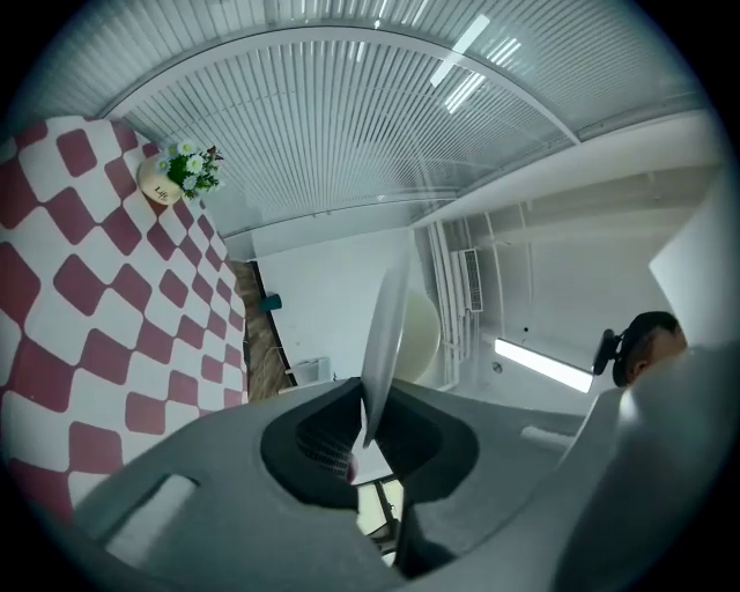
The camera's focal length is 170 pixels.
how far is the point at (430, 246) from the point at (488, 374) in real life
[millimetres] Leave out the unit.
2355

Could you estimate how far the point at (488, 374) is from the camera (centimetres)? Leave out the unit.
245.0

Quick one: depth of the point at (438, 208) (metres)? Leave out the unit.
1.607

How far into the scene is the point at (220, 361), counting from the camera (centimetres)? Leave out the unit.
33.4

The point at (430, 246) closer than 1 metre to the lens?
no

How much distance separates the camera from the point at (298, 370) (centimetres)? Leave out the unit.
246.2

